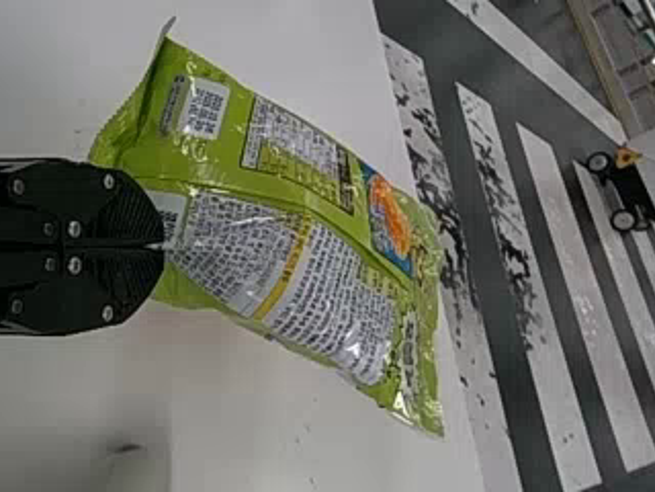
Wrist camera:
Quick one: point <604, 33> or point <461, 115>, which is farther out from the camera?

Point <604, 33>.

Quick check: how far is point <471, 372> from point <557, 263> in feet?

4.5 feet.

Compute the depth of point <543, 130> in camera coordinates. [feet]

11.8 feet.

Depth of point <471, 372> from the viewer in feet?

6.0 feet.

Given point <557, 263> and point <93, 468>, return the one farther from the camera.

Point <557, 263>.

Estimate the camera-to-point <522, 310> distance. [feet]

7.5 feet.

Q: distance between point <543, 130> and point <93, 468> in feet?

13.0 feet.

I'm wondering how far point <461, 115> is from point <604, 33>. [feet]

18.7 feet.

